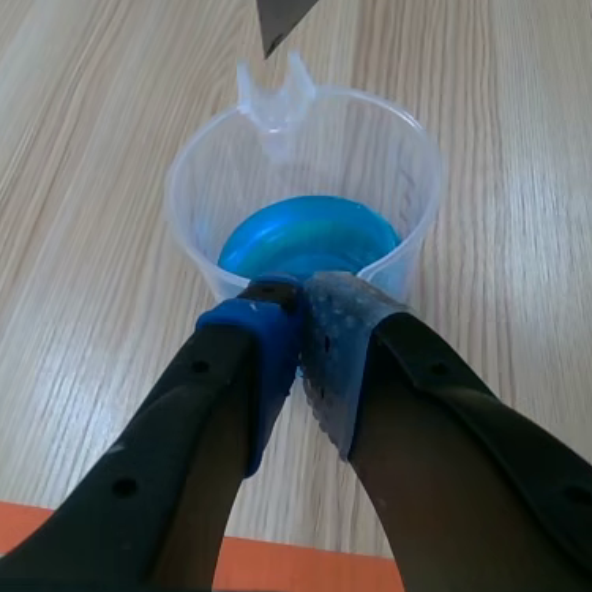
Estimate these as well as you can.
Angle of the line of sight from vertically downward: 34°
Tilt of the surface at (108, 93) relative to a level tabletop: 0°
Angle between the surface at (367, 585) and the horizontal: 1°
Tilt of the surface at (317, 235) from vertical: 69°
